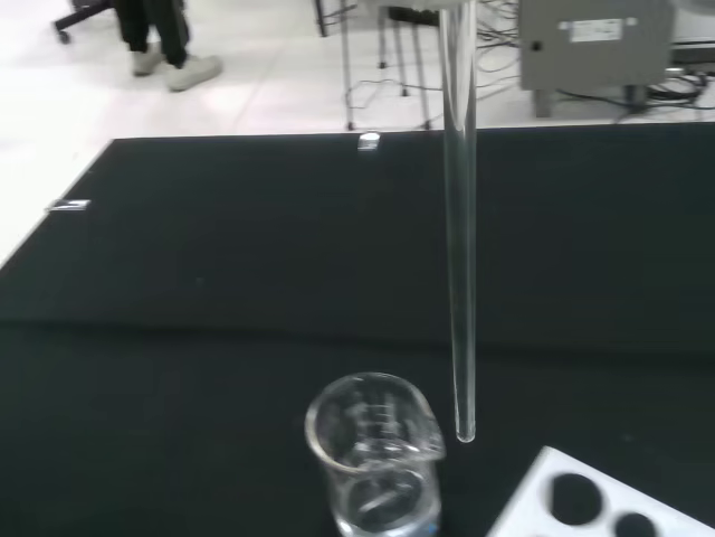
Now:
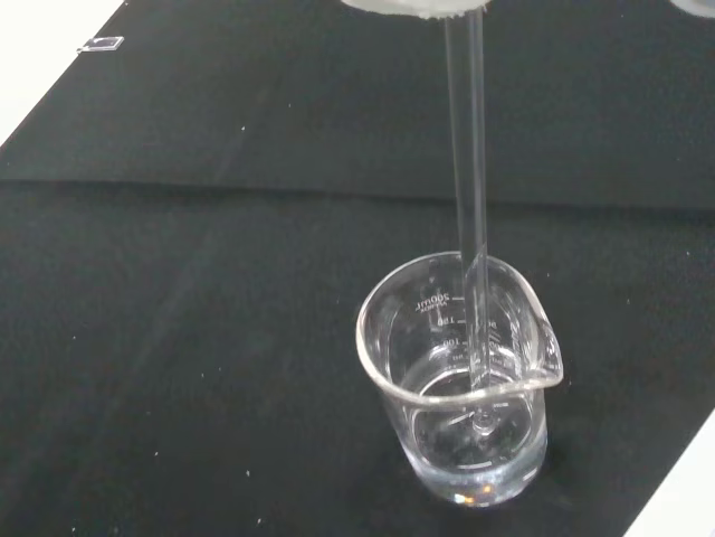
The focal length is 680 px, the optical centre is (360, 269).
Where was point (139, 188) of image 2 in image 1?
[113, 327]
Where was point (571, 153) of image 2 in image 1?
[452, 302]
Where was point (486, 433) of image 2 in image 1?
[396, 500]
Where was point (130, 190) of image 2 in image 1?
[105, 329]
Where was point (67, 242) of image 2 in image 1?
[52, 372]
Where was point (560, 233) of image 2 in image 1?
[446, 360]
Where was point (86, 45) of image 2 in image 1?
[54, 205]
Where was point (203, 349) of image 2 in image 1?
[175, 456]
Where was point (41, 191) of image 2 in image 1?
[25, 330]
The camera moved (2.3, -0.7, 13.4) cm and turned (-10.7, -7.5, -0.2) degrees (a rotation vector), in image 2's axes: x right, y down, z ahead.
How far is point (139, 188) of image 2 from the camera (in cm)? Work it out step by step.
Match in image 1: (113, 327)
Lens distortion: small
Without the rotation = (113, 327) rotated by (10.7, 7.5, 0.2) degrees = (210, 199)
Shift in x = 210 - 139 = 71 px
Pixels from centre = 210 - 360 = -150 px
Depth = (focal length * move right - pixels from centre * move ahead) / shift = (680 * 2.3 - (-150) * 13.4) / 71 = (1564 - (-2010)) / 71 = 3574 / 71 = 50.3 cm
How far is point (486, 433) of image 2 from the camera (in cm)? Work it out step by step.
Match in image 1: (396, 500)
Lens distortion: small
Without the rotation = (396, 500) rotated by (10.7, 7.5, 0.2) degrees = (482, 368)
Shift in y = 368 - 433 = -65 px
Pixels from centre = 368 - 269 = 99 px
Depth = (focal length * move down - pixels from centre * move ahead) / shift = (680 * (-0.7) - 99 * 13.4) / (-65) = (-476 - 1326.6) / (-65) = -1802.6 / (-65) = 27.7 cm
